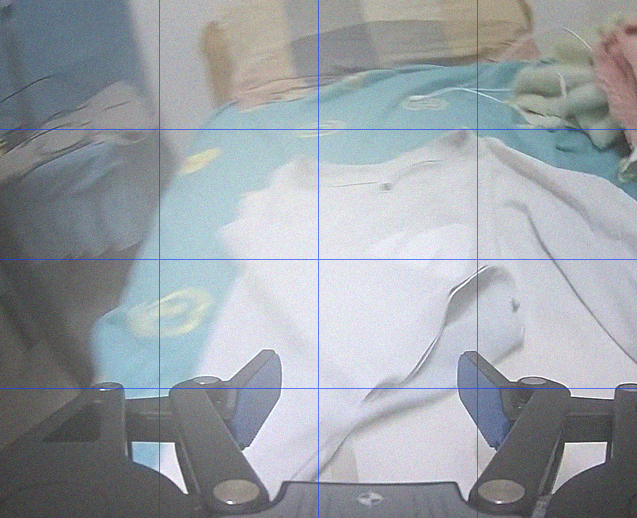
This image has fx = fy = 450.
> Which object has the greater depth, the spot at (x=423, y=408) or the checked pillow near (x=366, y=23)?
The checked pillow near (x=366, y=23)
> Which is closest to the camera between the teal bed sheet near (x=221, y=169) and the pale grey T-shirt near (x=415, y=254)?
The pale grey T-shirt
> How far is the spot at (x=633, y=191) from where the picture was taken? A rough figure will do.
About 17 inches
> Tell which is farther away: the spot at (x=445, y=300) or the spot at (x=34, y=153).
The spot at (x=34, y=153)
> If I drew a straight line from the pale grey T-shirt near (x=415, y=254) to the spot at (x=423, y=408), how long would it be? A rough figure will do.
About 5 inches
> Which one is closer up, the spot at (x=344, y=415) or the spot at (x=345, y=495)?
The spot at (x=345, y=495)
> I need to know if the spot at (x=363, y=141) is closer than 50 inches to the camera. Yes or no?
Yes
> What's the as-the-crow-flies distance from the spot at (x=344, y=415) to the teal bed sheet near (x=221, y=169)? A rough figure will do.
About 18 inches
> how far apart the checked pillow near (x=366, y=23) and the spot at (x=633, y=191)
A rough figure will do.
About 25 inches
